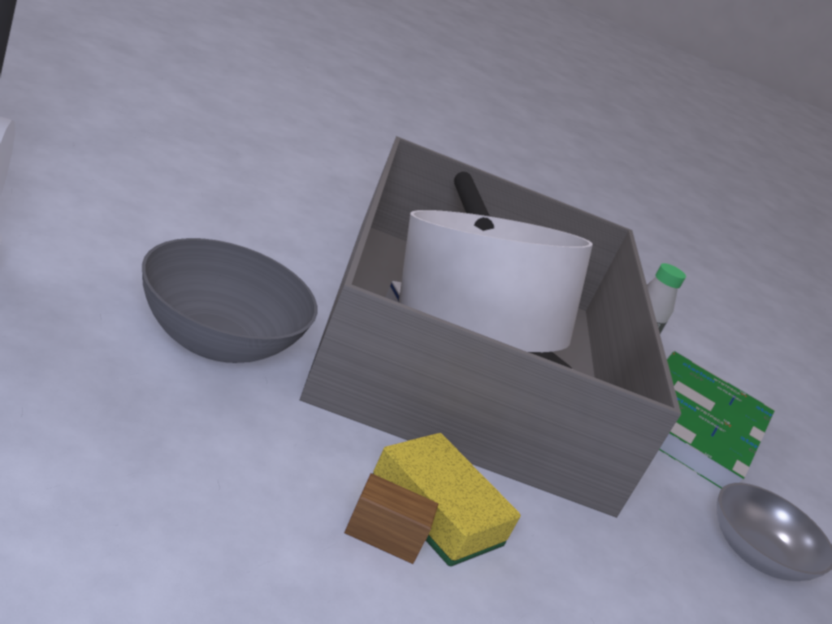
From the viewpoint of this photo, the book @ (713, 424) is 107 centimeters away.
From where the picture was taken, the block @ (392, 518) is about 74 centimeters away.
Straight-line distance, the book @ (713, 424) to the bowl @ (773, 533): 14 centimeters.
